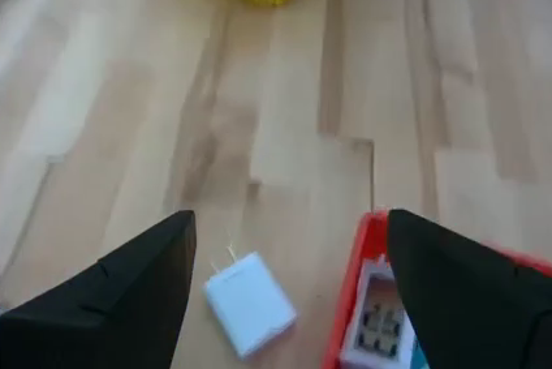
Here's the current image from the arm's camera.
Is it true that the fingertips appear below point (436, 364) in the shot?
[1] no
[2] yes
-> [1] no
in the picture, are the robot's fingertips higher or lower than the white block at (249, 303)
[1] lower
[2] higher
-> [2] higher
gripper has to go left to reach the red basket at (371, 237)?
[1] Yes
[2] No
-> [2] No
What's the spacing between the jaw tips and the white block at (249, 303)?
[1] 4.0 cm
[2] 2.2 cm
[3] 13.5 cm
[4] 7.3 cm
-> [3] 13.5 cm
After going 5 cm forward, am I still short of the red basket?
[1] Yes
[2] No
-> [1] Yes
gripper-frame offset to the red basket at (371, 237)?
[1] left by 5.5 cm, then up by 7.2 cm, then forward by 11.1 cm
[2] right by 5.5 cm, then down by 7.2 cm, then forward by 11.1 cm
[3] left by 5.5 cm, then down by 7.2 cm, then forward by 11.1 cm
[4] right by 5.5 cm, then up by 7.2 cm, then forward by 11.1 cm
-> [2] right by 5.5 cm, then down by 7.2 cm, then forward by 11.1 cm
